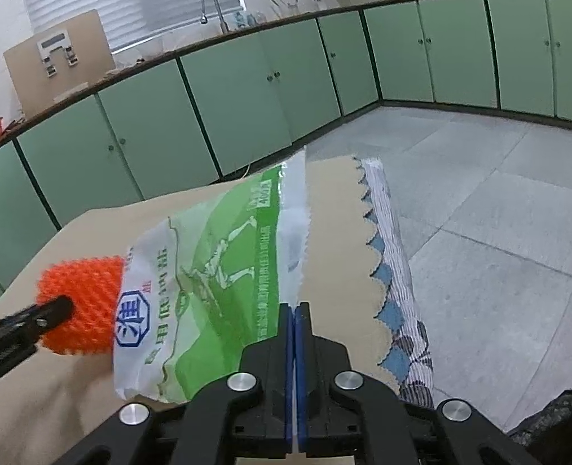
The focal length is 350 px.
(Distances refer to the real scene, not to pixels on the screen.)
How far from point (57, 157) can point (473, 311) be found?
1676mm

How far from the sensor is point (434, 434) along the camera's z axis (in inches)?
2.56

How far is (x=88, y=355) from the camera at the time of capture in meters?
0.255

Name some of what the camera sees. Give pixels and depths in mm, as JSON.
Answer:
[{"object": "patterned cloth", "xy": [396, 267], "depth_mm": 239}]

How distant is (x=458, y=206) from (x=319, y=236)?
3.338ft

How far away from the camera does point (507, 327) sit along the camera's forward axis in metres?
0.684

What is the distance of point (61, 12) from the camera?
4.657ft

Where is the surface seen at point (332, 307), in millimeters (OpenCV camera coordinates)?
(31, 51, 231)

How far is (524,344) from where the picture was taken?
62.6 centimetres

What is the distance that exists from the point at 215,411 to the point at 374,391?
37 mm

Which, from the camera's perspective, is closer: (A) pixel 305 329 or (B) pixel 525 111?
(A) pixel 305 329

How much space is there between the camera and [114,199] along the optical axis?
151.6 centimetres

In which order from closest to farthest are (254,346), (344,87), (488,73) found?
(254,346) < (488,73) < (344,87)

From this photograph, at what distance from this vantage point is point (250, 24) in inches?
83.45

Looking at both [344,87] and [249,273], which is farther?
[344,87]

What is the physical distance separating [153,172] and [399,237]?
1544mm

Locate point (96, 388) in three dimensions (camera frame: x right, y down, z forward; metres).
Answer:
(-0.148, 0.122, 0.221)

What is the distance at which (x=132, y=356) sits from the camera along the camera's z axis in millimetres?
173
